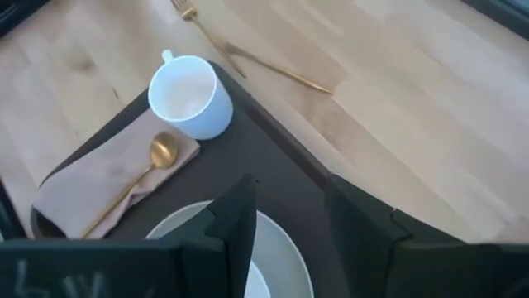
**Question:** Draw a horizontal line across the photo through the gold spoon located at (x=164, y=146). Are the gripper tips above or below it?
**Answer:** below

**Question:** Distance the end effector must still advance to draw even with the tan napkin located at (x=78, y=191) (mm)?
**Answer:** 241 millimetres

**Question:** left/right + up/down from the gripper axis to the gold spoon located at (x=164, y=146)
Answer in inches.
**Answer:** 6.0 inches left, 2.9 inches down

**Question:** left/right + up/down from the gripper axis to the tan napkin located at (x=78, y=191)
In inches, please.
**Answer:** 11.1 inches left, 5.4 inches down

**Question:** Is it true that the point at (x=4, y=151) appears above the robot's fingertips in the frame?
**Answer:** yes

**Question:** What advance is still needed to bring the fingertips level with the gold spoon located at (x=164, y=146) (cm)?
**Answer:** 26.0 centimetres

